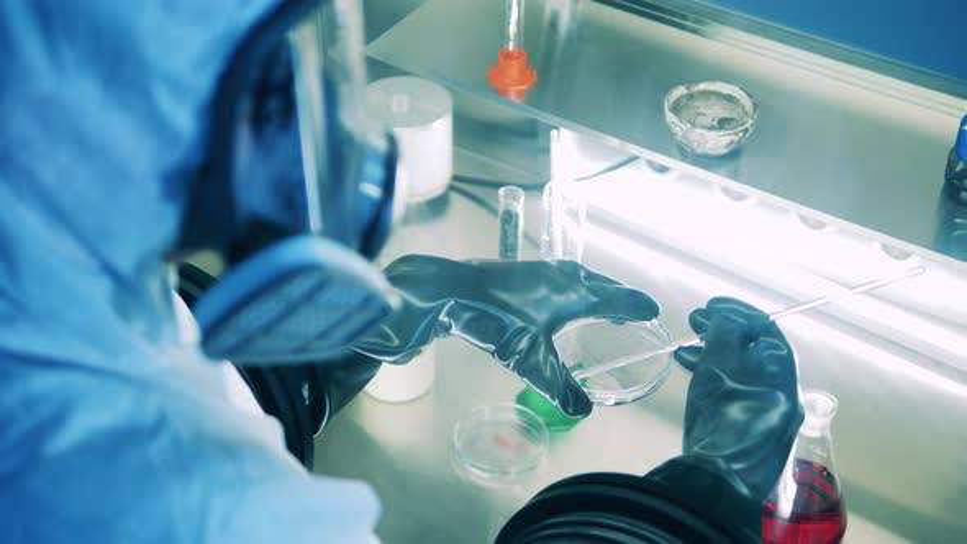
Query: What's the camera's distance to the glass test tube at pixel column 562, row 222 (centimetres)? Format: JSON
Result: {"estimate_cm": 131.6}
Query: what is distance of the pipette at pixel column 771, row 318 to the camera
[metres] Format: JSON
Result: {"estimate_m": 1.207}
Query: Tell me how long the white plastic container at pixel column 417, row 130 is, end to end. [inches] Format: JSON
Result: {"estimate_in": 3.9}
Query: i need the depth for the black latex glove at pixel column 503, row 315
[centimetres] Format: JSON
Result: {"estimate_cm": 120.4}
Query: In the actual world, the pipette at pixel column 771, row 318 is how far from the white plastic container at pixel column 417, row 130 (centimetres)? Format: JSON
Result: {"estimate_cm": 31.8}
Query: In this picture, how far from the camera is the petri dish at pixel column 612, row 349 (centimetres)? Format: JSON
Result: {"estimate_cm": 128.2}
